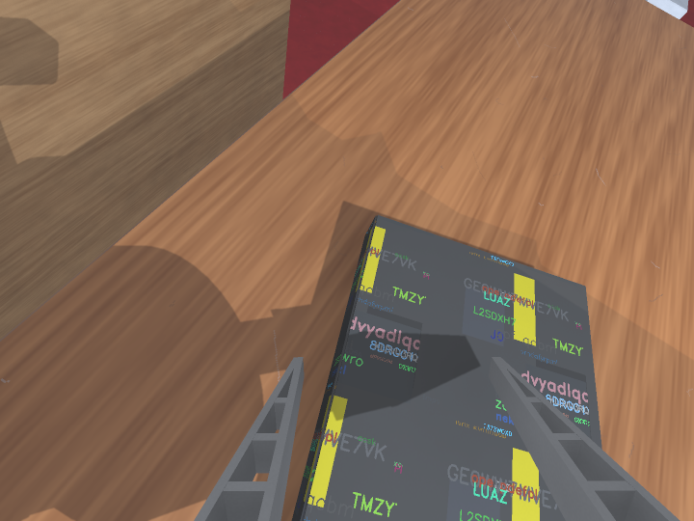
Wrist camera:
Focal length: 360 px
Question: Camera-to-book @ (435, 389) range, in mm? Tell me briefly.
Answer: Somewhere near 158 mm.

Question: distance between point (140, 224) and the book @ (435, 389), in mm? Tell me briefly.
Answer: About 166 mm.

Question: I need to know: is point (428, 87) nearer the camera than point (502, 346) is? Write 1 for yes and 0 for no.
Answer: 0

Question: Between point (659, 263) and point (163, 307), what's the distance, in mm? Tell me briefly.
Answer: 325 mm

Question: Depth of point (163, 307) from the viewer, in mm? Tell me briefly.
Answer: 170 mm, roughly.

